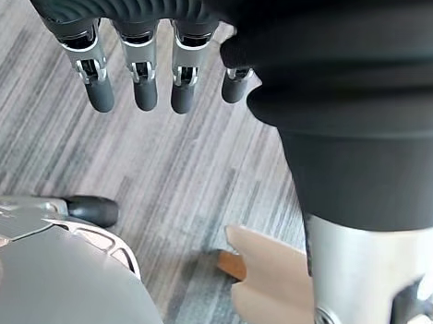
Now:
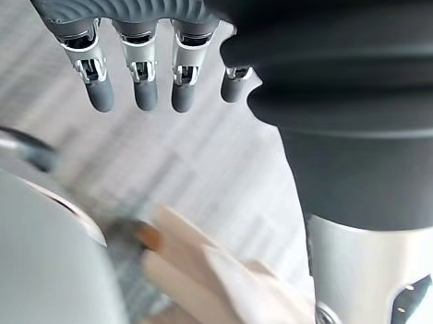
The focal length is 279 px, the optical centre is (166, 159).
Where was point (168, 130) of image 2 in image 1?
[216, 149]
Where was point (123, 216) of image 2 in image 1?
[197, 249]
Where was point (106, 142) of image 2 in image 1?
[161, 180]
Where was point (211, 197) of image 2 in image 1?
[286, 202]
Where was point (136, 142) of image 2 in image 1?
[188, 171]
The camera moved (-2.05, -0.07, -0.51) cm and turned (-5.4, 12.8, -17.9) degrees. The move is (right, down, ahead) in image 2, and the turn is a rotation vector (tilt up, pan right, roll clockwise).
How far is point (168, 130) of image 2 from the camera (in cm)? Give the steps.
In image 1: (216, 149)
Lens distortion: small
Without the rotation = (216, 149) rotated by (5.4, -12.8, 17.9) degrees = (159, 129)
Parallax in x = 159 - 168 = -9 px, too small to triangulate
Depth by eye ≈ 64.4 cm
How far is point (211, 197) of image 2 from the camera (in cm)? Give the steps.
In image 1: (286, 202)
Lens distortion: small
Without the rotation = (286, 202) rotated by (5.4, -12.8, 17.9) degrees = (204, 197)
Parallax in x = 204 - 211 = -7 px, too small to triangulate
Depth by eye ≈ 72.3 cm
